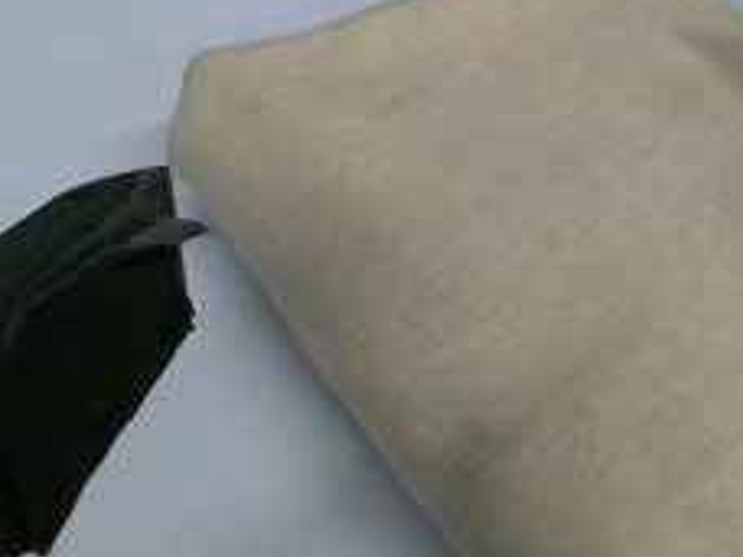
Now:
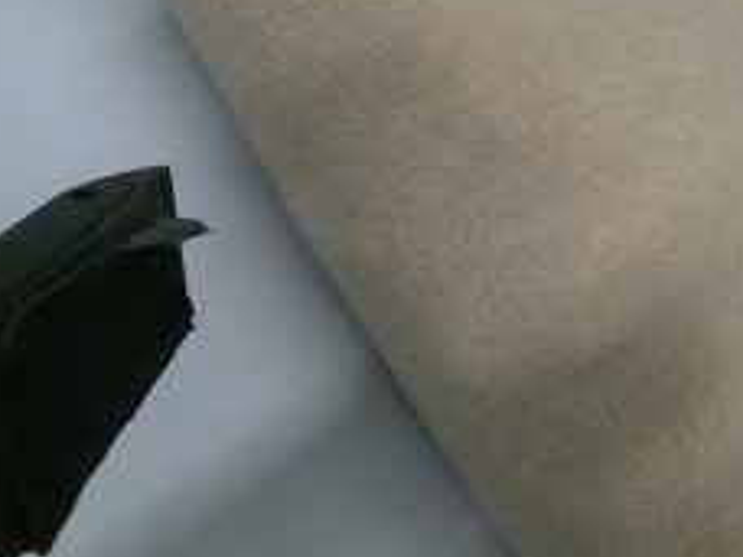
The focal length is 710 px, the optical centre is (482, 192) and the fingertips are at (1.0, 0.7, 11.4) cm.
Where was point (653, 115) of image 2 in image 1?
[544, 254]
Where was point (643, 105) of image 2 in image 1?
[536, 248]
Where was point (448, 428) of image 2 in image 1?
[421, 493]
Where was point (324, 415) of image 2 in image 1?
[326, 495]
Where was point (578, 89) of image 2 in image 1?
[487, 243]
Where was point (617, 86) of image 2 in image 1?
[516, 236]
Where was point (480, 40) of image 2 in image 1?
[417, 217]
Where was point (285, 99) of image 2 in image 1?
[290, 271]
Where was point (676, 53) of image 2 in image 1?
[565, 202]
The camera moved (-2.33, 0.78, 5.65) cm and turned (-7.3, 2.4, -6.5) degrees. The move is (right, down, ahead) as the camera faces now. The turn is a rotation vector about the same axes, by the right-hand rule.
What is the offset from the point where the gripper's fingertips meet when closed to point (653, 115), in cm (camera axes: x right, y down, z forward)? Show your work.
Same point in image 1: (544, 254)
Lens distortion: small
Without the rotation = (544, 254) rotated by (7.3, -2.4, 6.5) degrees = (512, 168)
Disparity in x = 512 - 653 = -141 px
Pixels from centre = 512 - 482 = 30 px
Depth = (focal length * move right - pixels from centre * move ahead) / disparity = (710 * (-2.33) - 30 * 5.65) / (-141) = (-1654.3 - 169.5) / (-141) = -1823.8 / (-141) = 12.9 cm
Right of the camera = (x - centre x) * depth / focal length = (653 - 482) * 12.9 / 710 = 3.1 cm
Down from the camera = (y - centre y) * depth / focal length = (115 - 192) * 12.9 / 710 = -1.4 cm
Offset = (right, down, depth) - fingertips = (3.1, -1.4, 12.9) - (1.0, 0.7, 11.4) = (2.1, -2.1, 1.5) cm
Would the fingertips close on that exact spot? no
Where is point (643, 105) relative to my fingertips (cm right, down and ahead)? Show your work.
Same point in image 1: (536, 248)
Lens distortion: small
Without the rotation = (536, 248) rotated by (7.3, -2.4, 6.5) degrees = (505, 162)
Disparity in x = 505 - 643 = -138 px
Pixels from centre = 505 - 482 = 23 px
Depth = (focal length * move right - pixels from centre * move ahead) / disparity = (710 * (-2.33) - 23 * 5.65) / (-138) = (-1654.3 - 129.95) / (-138) = -1784.25 / (-138) = 12.9 cm
Right of the camera = (x - centre x) * depth / focal length = (643 - 482) * 12.9 / 710 = 2.9 cm
Down from the camera = (y - centre y) * depth / focal length = (105 - 192) * 12.9 / 710 = -1.6 cm
Offset = (right, down, depth) - fingertips = (2.9, -1.6, 12.9) - (1.0, 0.7, 11.4) = (1.9, -2.3, 1.5) cm
Would the fingertips close on that exact spot? no
